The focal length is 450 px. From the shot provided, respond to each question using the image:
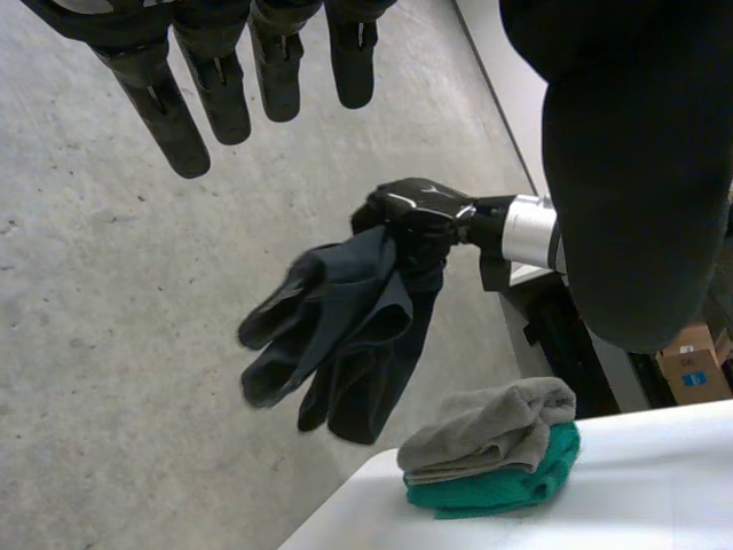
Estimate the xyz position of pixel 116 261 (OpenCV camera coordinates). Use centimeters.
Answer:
(-36.8, -2.5, 65.4)

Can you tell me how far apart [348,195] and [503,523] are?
33.34 inches

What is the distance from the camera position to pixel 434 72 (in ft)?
6.547

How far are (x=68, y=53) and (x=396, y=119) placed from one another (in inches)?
40.85

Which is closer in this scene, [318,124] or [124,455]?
[124,455]

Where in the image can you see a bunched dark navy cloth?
[344, 332]

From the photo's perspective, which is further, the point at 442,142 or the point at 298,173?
the point at 442,142

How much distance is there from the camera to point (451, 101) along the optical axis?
204.5 cm

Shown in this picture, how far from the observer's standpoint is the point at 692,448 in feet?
1.691

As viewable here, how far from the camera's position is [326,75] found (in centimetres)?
128.5

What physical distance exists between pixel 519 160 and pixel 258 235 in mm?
2145

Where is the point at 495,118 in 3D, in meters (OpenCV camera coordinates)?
(0.720, -0.904, 2.526)

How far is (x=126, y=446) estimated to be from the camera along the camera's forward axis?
1.925 feet

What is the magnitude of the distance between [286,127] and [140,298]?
0.573m

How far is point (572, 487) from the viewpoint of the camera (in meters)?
0.532

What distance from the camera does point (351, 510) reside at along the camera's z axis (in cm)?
71.7

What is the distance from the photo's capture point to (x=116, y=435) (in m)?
0.581

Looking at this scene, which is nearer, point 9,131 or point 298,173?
point 9,131
